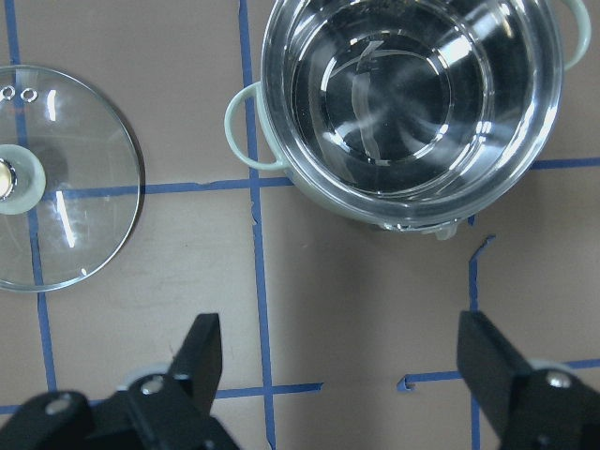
| camera depth of pixel column 346, row 198 | 33.7 cm. |
| camera depth of pixel column 112, row 157 | 45.1 cm. |
| camera depth of pixel column 59, row 373 | 46.8 cm. |
| camera depth of pixel column 194, row 282 | 46.9 cm. |
| camera depth of pixel column 175, row 173 | 45.8 cm. |
| camera depth of pixel column 547, row 49 | 33.7 cm. |
| depth of pixel column 287, row 142 | 33.1 cm. |
